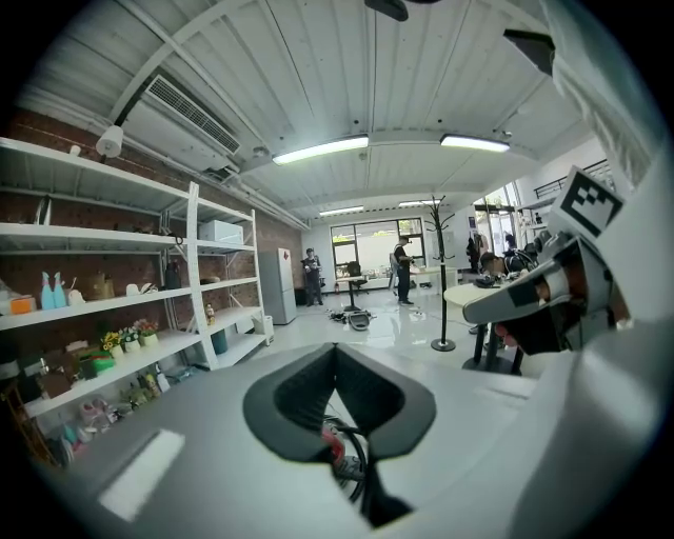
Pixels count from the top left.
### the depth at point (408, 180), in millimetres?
2938

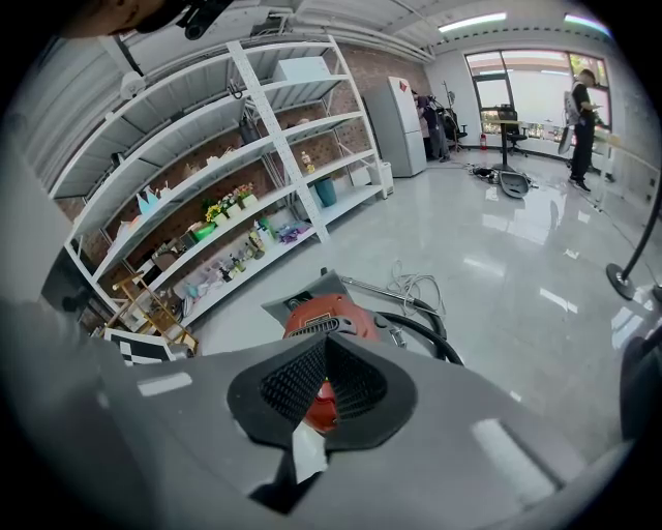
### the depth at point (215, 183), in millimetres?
1164

